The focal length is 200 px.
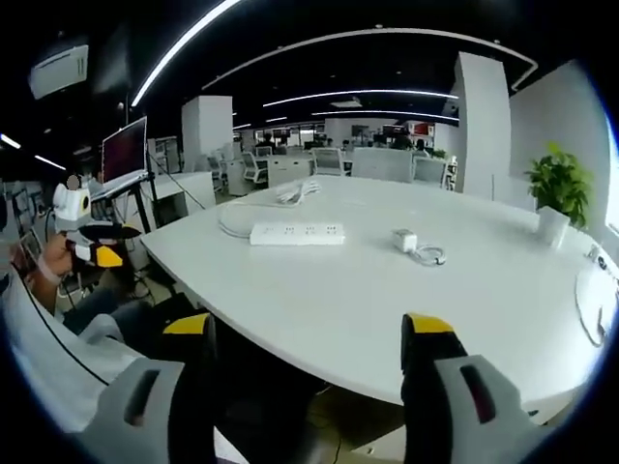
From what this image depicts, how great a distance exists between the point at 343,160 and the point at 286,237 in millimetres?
2563

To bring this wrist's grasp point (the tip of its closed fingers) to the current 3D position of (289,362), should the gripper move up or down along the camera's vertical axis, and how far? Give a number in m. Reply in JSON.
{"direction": "down", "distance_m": 0.088}

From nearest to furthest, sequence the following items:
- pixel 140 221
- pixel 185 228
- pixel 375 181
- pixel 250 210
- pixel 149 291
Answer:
1. pixel 185 228
2. pixel 250 210
3. pixel 375 181
4. pixel 149 291
5. pixel 140 221

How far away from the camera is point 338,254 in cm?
38.7

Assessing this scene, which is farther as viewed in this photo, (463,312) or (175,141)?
(175,141)

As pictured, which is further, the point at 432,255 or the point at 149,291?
the point at 149,291

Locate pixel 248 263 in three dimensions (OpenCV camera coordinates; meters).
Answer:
(-0.113, 0.062, 0.368)

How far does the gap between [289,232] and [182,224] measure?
1.307 feet

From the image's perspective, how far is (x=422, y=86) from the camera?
10.464 feet

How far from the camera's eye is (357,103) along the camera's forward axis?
4.48 meters

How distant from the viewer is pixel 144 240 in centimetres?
47.6

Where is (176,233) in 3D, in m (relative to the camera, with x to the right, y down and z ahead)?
(-0.391, 0.009, 0.515)

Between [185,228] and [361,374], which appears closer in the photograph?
[361,374]

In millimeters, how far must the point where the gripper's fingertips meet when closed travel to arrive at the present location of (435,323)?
71

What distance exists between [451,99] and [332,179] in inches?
193.25

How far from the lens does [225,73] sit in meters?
3.10

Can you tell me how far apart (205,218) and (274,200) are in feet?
0.90

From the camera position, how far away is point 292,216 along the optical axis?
1.967 feet

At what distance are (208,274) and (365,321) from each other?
0.903ft

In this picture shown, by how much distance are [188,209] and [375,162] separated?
6.258ft

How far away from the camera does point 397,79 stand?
10.562 feet

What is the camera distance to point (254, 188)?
3.64 m

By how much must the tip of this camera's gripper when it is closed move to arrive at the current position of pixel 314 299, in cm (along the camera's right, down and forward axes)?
(-0.2, 4.1, 14.9)

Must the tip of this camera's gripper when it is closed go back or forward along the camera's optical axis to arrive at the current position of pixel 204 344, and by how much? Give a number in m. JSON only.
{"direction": "back", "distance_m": 0.054}

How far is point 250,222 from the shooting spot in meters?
0.56

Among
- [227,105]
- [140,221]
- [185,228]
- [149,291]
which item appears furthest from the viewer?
[227,105]

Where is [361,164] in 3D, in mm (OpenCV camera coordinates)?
(396, -495, 1445)
